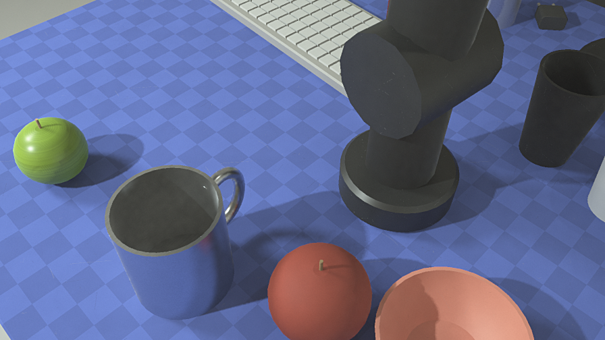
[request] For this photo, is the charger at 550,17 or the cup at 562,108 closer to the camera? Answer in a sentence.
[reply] Comparing the charger at 550,17 with the cup at 562,108, the nearer to the camera is the cup.
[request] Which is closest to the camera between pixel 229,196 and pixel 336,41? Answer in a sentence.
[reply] Of pixel 229,196 and pixel 336,41, nearest the camera position is pixel 229,196.
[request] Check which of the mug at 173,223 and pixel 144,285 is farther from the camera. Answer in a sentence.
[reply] Between pixel 144,285 and the mug at 173,223, the one that lies farther from the camera is the mug at 173,223.
